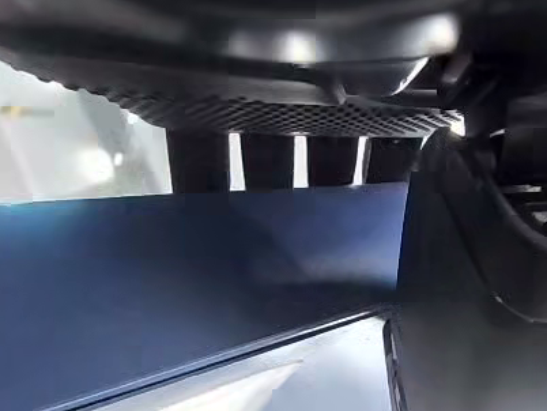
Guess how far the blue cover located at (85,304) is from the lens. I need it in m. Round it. 0.07 m
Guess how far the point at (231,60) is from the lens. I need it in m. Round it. 0.06 m
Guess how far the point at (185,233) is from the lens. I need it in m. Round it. 0.09 m
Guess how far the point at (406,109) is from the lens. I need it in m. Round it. 0.08 m
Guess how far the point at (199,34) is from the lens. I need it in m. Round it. 0.05 m
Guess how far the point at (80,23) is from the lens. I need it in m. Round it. 0.05 m
